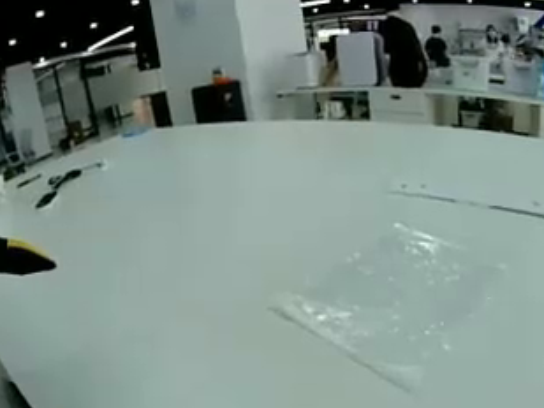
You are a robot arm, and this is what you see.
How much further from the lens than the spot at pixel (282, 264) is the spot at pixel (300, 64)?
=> Looks like 2.30m.
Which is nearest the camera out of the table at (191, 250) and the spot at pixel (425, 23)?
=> The nearer one is the table at (191, 250).
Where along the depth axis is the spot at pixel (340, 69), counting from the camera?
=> It's 2.57m away.
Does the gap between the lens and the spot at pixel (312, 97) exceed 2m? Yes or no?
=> yes
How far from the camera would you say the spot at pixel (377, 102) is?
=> The depth is 2.40m.
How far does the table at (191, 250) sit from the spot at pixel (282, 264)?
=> My estimate is 0.14m.
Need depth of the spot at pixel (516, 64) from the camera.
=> About 2.02m.
